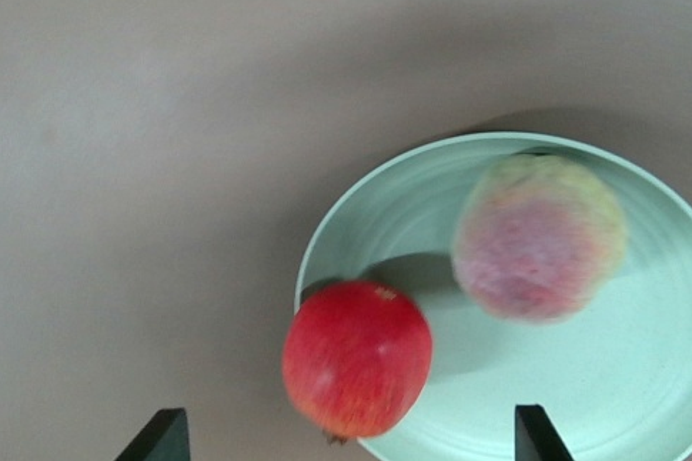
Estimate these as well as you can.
What distance is the red pomegranate seen at 357,361 from the camera at? Report lengths in millimetres. Return JSON.
Answer:
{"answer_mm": 270}
Vertical offset of the fuzzy yellow-green fruit seen at 538,237 w.r.t. gripper axis, end-effector frame. Report lengths in millimetres. Return JSON. Count down as positive.
Answer:
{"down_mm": -42}
Could you estimate how far the pale green plate seen at 671,400 is from the fingertips of the gripper? Report lengths in millimetres. Return JSON.
Answer:
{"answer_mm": 213}
How far forward, along the gripper's axis, is the fuzzy yellow-green fruit seen at 538,237 from the tips of the jaws? Report lengths in millimetres. Return JSON.
Answer:
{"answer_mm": 72}
How far is the fuzzy yellow-green fruit seen at 538,237 laterally from where the fingertips are? Report lengths in millimetres. Return JSON. Positive means left.
Answer:
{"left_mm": -74}
